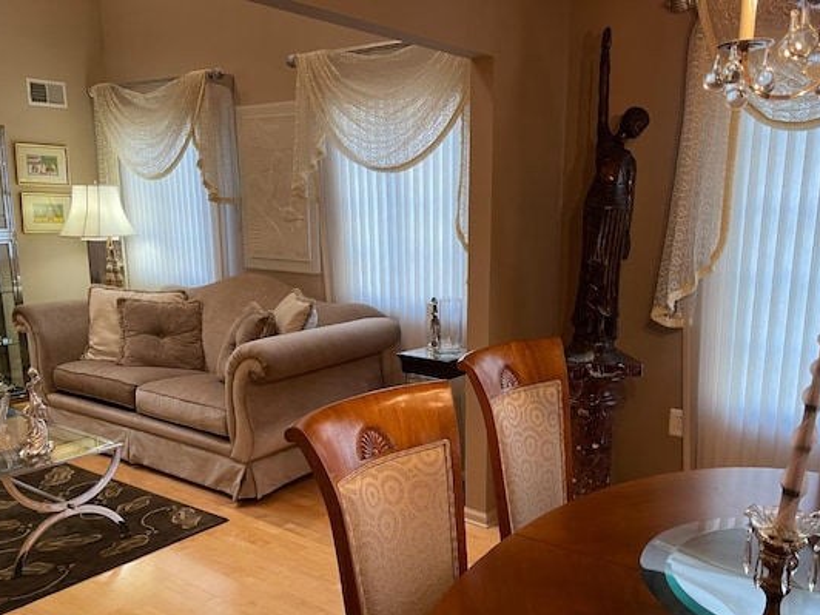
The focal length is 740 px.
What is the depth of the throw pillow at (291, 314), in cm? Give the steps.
Endpoints: (295, 288), (294, 332)
Real size ≈ 22.8 cm
Size in the image = √((295 − 294)² + (332 − 288)²) = 44 px
Depth = focal length × real size / size in the image = 740 × 22.8 / 44 = 383.5 cm
